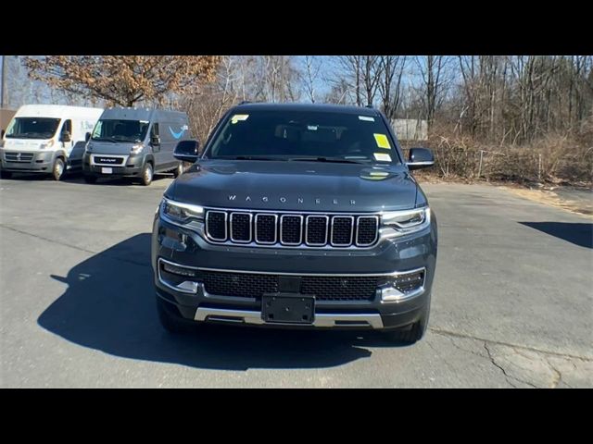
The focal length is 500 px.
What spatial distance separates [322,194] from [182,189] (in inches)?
39.8

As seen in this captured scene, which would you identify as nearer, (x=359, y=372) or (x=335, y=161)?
(x=359, y=372)

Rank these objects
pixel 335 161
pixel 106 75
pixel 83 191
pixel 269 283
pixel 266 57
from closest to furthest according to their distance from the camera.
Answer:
1. pixel 269 283
2. pixel 335 161
3. pixel 83 191
4. pixel 106 75
5. pixel 266 57

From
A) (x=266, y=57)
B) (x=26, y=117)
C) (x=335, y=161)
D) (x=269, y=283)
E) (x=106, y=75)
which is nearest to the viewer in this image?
(x=269, y=283)

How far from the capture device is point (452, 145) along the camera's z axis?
70.9 ft

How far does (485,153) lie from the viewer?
21375 mm

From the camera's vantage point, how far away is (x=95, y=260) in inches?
258

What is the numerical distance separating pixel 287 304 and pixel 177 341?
1274mm

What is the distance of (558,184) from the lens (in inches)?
785

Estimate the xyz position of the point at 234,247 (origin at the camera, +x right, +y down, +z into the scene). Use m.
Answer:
(-0.40, 0.17, 3.31)

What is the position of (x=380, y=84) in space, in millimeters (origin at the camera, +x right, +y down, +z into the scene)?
(5997, -9841, 36062)

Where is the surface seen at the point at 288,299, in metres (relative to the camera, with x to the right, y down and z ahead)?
(-0.05, 0.50, 3.25)

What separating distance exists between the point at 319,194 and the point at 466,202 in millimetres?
11875

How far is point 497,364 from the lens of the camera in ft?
12.4

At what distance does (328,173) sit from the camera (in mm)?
3947

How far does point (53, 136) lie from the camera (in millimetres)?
16609

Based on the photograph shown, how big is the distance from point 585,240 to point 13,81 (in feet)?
177

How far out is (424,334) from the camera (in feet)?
13.7

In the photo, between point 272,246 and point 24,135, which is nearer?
point 272,246

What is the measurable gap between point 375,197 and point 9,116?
3717 cm

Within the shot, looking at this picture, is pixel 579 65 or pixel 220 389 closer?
pixel 220 389

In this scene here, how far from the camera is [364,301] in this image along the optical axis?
10.9 ft

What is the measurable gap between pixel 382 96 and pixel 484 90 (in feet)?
26.5
